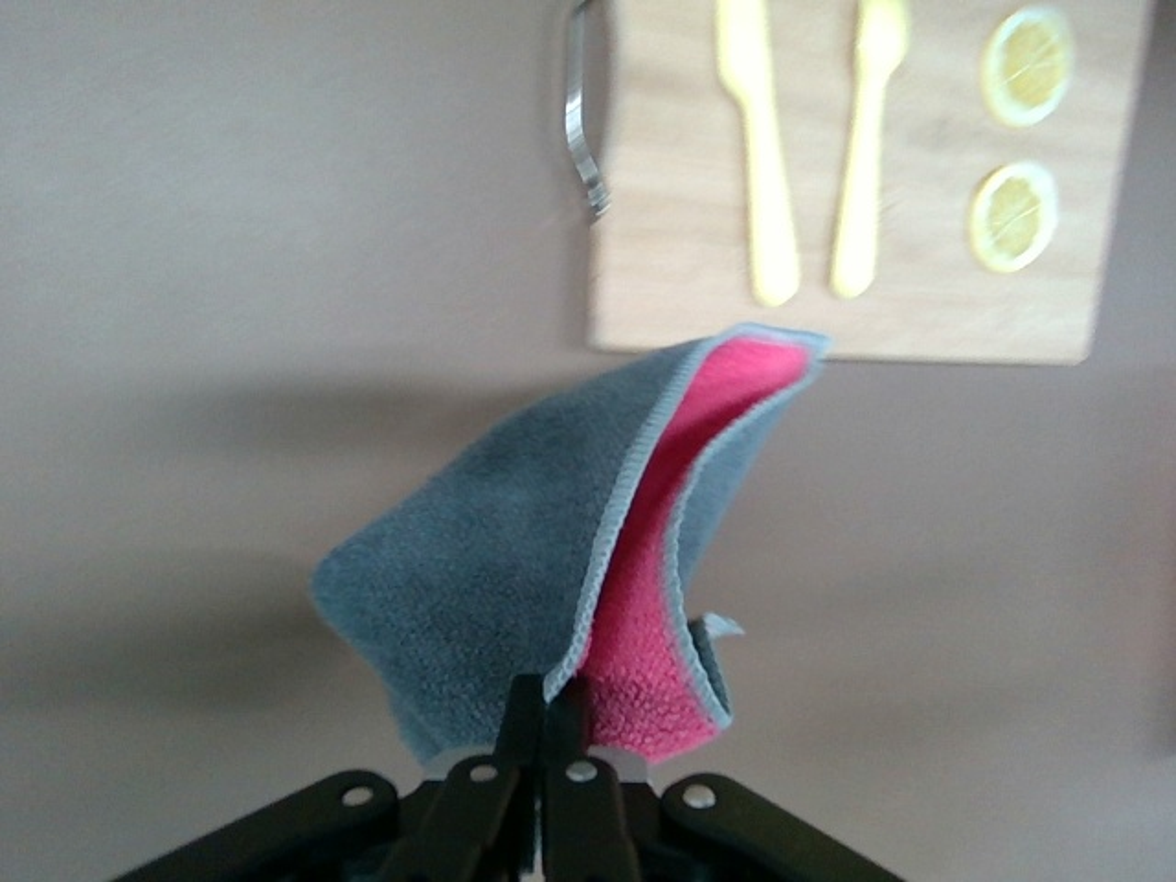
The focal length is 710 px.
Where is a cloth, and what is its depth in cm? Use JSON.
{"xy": [544, 555], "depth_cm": 16.6}
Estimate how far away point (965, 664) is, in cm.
48.8
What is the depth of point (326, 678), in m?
0.337
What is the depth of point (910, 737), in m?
0.485
